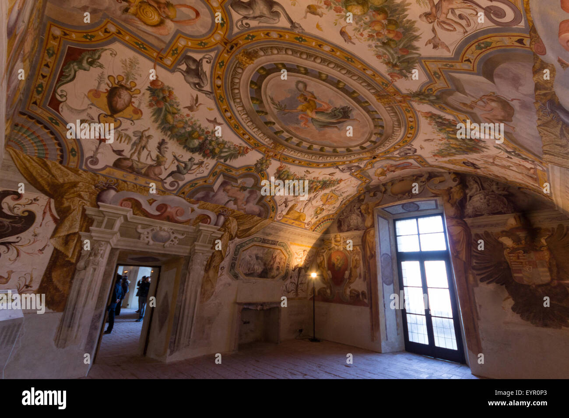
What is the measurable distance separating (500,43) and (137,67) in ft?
15.6

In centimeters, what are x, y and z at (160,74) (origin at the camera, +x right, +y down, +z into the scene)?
(-201, -218, 429)

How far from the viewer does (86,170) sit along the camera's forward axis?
5.05 meters

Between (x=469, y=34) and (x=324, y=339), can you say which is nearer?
(x=469, y=34)

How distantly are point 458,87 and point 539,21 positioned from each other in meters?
1.49

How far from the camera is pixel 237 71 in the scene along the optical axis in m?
4.26

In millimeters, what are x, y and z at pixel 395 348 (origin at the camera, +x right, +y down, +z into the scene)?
(3448, 4363, 8266)

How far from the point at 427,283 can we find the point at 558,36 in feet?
25.2

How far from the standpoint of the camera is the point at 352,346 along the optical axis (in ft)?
28.2

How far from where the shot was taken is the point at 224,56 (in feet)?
13.1

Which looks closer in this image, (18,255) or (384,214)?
(18,255)

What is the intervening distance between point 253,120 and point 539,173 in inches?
212

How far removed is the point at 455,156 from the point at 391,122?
2.17 m

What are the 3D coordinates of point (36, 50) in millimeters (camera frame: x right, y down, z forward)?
(-3222, -2066, 3449)

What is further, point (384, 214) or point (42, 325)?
point (384, 214)

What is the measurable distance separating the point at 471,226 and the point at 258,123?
618cm

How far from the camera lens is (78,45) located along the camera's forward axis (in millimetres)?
3660

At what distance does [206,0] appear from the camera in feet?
10.4

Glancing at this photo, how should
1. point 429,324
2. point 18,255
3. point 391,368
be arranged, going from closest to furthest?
point 18,255
point 391,368
point 429,324

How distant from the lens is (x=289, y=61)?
4.11 meters

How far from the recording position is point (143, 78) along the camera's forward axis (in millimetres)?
4305

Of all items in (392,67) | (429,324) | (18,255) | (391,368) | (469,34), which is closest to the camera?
(469,34)

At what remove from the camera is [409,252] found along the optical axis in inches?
355
